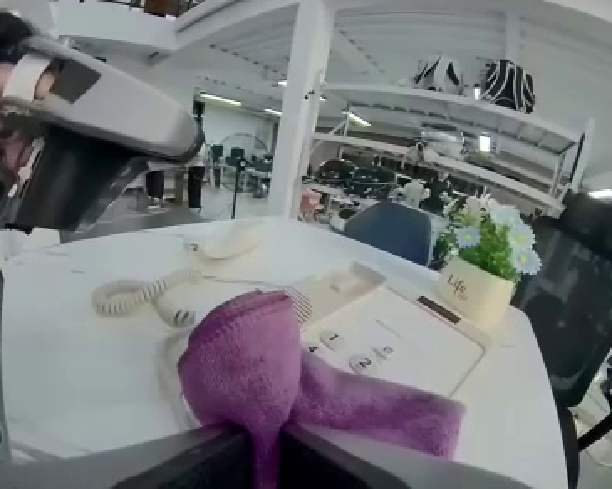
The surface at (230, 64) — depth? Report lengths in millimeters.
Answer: Around 4020 mm
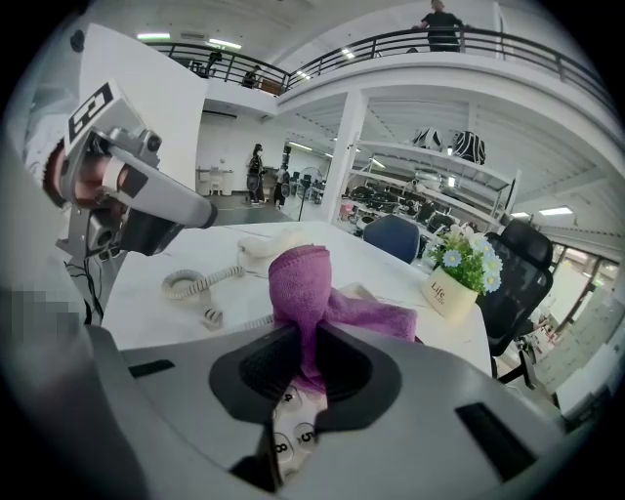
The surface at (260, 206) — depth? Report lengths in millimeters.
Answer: Around 3653 mm
